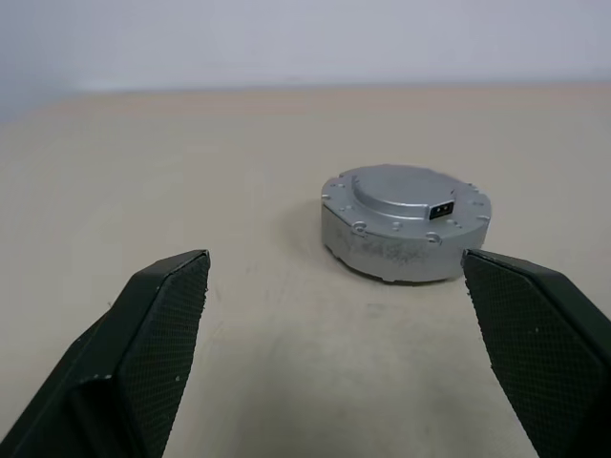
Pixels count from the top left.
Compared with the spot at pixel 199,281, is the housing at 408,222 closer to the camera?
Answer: Nope
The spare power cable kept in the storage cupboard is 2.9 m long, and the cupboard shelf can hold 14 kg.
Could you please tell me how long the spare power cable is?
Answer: The spare power cable is 2.9 m long.
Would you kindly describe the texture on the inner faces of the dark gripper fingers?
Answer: A fine, grid-like texture
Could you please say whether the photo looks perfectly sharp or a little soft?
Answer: The photo looks a little soft and slightly blurry.
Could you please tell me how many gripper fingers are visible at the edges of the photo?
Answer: Two gripper fingers are visible.
